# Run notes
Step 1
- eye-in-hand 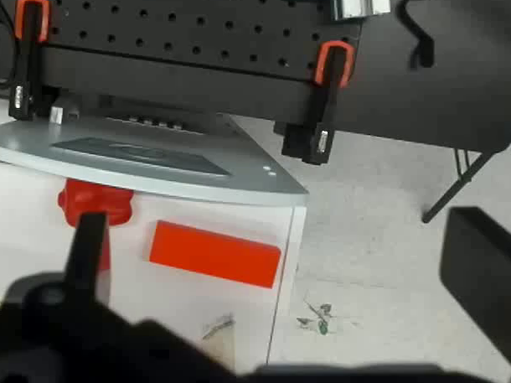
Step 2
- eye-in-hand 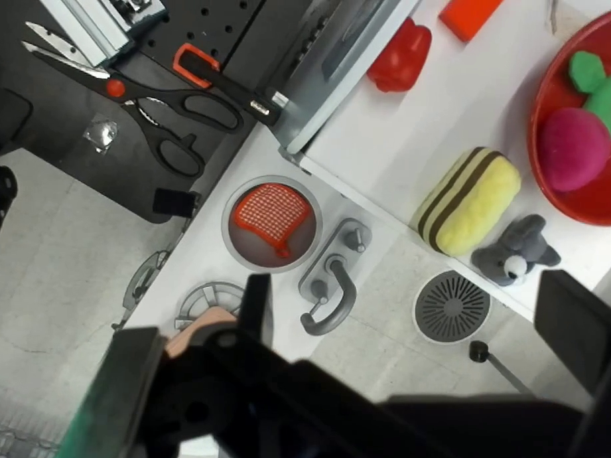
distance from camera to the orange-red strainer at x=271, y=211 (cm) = 80.9
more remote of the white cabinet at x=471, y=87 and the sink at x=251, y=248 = sink
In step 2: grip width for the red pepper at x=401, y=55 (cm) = 3.2
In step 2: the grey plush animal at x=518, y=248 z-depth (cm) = 39.8
